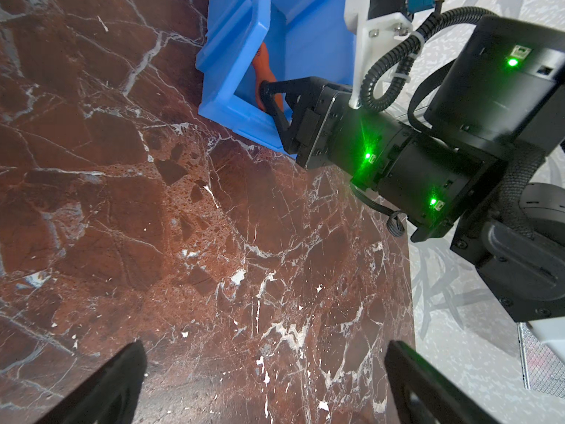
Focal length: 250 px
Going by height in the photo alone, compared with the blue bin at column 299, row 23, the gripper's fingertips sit lower.
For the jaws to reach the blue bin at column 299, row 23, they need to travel 56 mm right, 159 mm up and 379 mm forward.
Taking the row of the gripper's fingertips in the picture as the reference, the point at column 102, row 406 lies below it.
